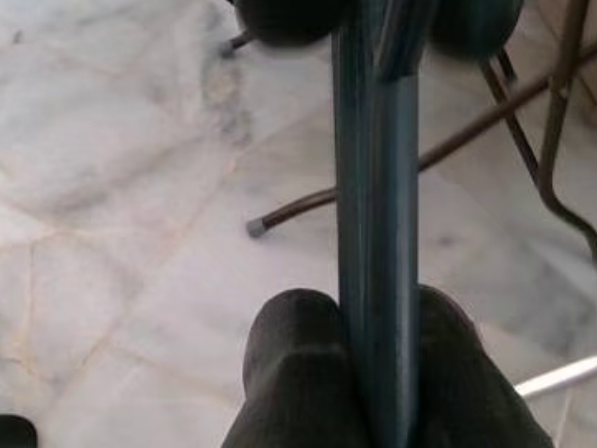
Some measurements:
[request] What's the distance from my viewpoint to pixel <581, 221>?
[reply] Approx. 105.0 centimetres
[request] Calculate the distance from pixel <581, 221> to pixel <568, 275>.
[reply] Approx. 12.2 centimetres
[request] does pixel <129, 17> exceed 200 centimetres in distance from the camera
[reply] No
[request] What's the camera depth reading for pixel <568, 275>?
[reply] Approx. 113.1 centimetres
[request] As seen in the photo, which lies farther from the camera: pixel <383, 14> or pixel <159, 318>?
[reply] Pixel <159, 318>
